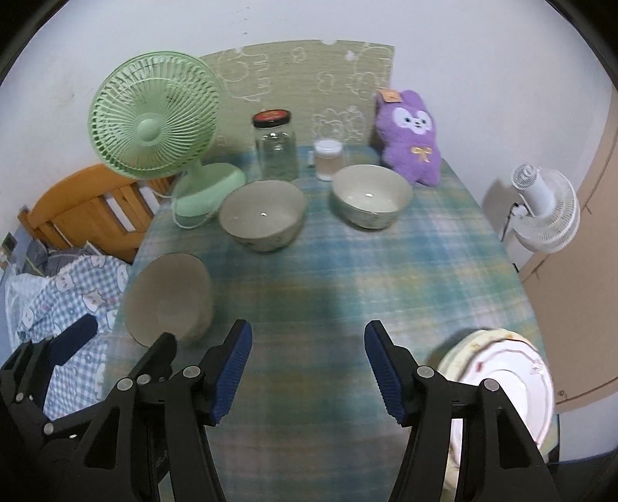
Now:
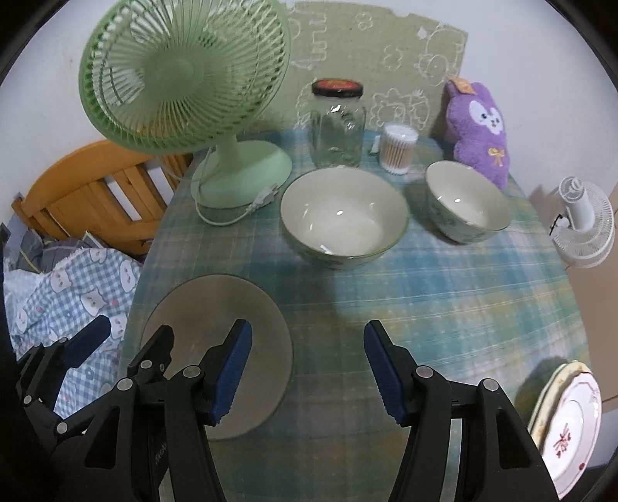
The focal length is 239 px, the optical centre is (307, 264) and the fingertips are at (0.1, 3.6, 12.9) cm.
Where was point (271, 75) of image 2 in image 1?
[211, 122]
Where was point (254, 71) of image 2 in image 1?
[200, 119]
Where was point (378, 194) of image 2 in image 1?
[293, 197]
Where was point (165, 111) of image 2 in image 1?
[145, 151]
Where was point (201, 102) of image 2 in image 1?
[168, 143]
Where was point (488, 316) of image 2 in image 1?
[393, 287]
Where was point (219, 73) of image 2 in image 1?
[177, 125]
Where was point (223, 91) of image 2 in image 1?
[181, 135]
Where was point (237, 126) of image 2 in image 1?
[196, 157]
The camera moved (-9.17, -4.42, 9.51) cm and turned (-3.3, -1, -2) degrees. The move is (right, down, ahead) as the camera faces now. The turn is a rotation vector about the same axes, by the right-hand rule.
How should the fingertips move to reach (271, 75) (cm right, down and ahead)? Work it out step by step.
In image 1: (211, 122)
Lens distortion: too large to triangulate
Depth by eye ≈ 17.7 cm
Right of the camera ≈ -3.5 cm
Down from the camera ≈ -18.6 cm
From the fingertips = (right, down, depth) - fingertips = (-3.5, -18.6, 17.7) - (0.1, 3.6, 12.9) = (-3.6, -22.2, 4.8) cm
Between the fingers? no
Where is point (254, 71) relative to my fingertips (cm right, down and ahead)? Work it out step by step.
In image 1: (200, 119)
Lens distortion: too large to triangulate
Depth by eye ≈ 16.0 cm
Right of the camera ≈ -4.8 cm
Down from the camera ≈ -17.7 cm
From the fingertips = (right, down, depth) - fingertips = (-4.8, -17.7, 16.0) - (0.1, 3.6, 12.9) = (-4.9, -21.3, 3.1) cm
Between the fingers? no
